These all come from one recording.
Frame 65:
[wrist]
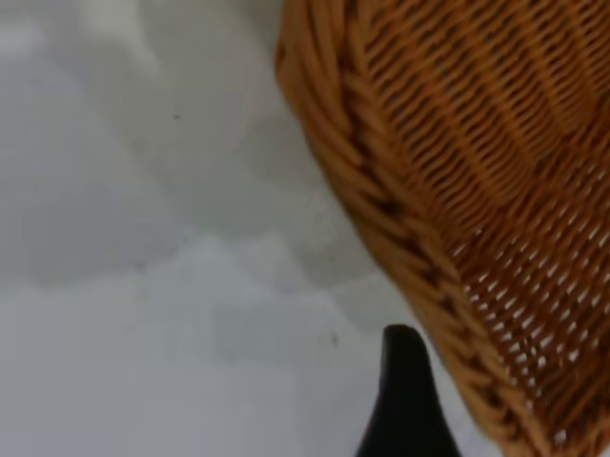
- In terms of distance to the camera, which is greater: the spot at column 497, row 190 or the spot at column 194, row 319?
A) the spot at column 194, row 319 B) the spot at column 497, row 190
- B
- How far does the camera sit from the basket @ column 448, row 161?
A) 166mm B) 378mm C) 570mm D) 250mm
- D
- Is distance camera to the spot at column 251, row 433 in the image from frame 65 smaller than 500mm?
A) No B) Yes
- B
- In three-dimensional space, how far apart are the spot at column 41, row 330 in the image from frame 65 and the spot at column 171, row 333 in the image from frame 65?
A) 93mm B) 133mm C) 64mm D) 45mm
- D
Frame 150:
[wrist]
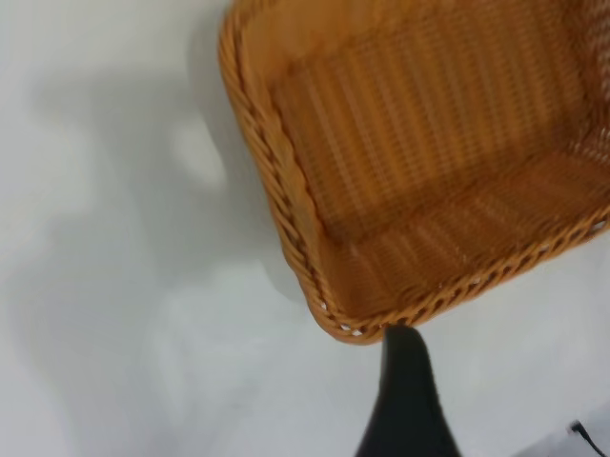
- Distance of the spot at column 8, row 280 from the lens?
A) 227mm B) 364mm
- B
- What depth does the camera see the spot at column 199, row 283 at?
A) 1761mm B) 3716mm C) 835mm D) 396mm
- D
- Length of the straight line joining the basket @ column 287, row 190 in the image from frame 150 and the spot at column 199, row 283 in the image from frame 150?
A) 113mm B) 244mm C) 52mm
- A
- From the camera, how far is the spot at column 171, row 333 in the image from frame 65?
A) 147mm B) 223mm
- B
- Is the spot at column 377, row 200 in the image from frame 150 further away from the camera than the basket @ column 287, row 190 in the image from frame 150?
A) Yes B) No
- A
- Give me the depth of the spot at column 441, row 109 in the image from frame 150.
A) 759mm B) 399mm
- B
